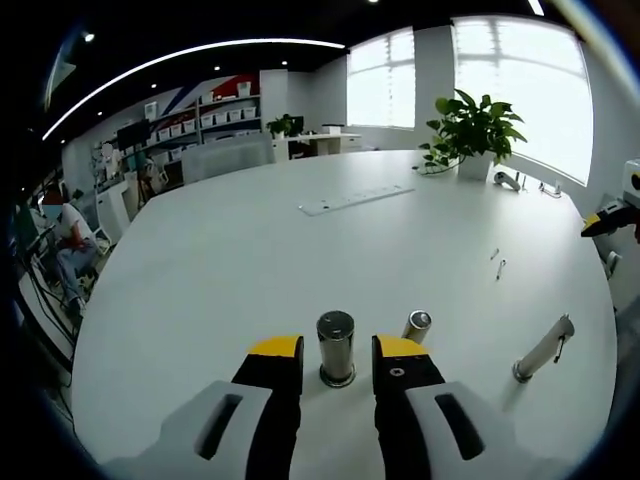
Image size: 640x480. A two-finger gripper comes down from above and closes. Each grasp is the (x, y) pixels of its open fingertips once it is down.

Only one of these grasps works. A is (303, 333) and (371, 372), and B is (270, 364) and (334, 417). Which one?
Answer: A

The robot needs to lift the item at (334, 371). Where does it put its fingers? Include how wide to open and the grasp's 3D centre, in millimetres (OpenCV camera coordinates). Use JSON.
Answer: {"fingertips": [[301, 353], [369, 352]], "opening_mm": 41, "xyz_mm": [1, 66, 116]}

